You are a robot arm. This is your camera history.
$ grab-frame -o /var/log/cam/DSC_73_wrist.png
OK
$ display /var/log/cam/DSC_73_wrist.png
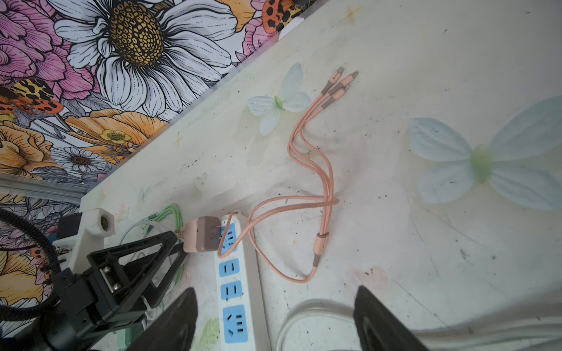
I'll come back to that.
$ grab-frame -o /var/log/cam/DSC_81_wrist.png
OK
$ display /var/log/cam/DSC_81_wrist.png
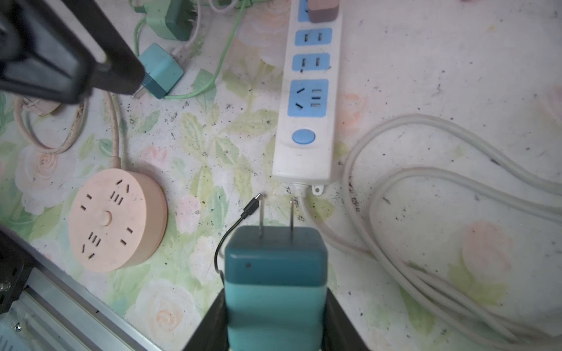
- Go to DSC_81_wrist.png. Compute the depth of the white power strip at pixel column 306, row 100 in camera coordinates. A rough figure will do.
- 18cm.
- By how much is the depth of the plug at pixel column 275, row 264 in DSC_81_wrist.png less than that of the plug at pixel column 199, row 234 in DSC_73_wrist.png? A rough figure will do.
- 17cm.
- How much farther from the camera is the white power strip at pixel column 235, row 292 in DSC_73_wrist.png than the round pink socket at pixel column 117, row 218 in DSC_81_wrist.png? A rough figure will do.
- 3cm.
